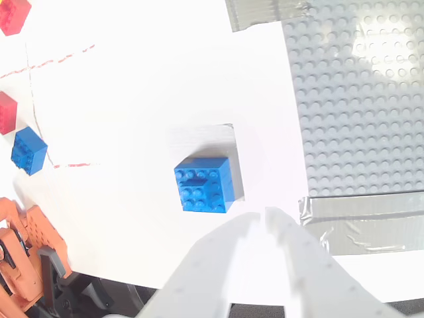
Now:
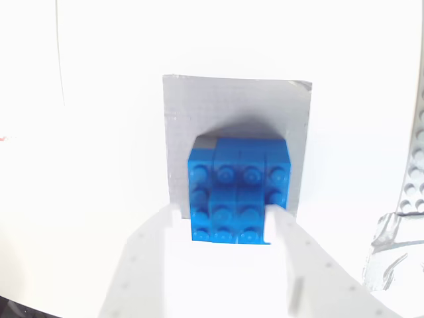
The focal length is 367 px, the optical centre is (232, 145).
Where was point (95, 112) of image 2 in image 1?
[137, 149]
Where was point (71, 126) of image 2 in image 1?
[127, 157]
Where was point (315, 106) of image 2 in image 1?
[238, 136]
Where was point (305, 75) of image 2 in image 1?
[229, 121]
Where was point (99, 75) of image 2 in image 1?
[137, 130]
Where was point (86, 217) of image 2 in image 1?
[139, 207]
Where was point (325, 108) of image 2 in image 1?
[243, 137]
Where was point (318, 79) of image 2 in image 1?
[236, 122]
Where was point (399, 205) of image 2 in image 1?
[308, 191]
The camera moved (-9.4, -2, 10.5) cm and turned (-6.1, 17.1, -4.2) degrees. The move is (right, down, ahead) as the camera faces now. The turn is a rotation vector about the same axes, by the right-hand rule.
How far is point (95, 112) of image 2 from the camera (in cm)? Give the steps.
Same point in image 1: (137, 149)
Lens distortion: too large to triangulate
Estimated depth ≈ 12.8 cm
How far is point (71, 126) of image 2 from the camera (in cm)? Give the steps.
Same point in image 1: (127, 157)
Lens distortion: too large to triangulate
Estimated depth ≈ 13.1 cm
